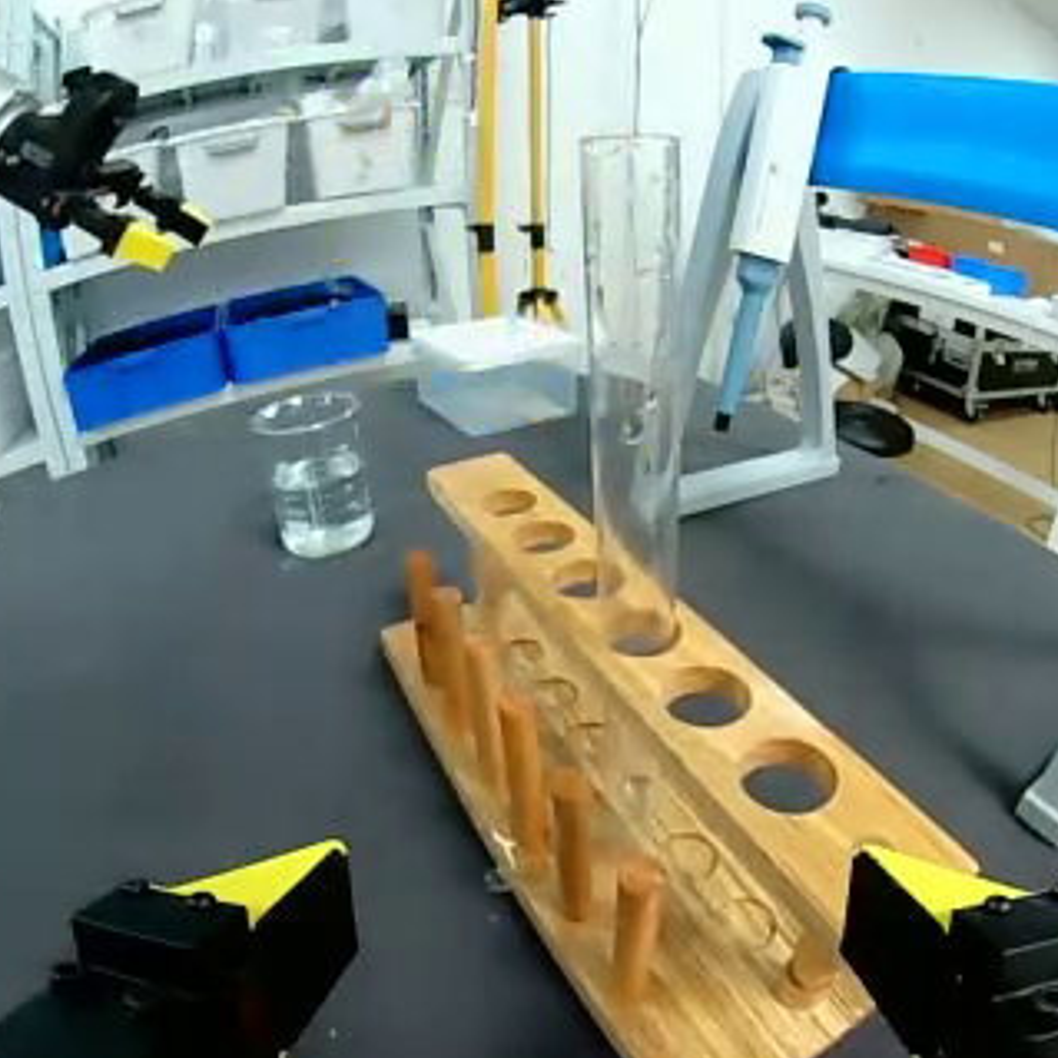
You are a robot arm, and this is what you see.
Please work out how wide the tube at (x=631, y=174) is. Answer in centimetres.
2 cm.

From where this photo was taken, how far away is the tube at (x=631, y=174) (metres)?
0.11 m.

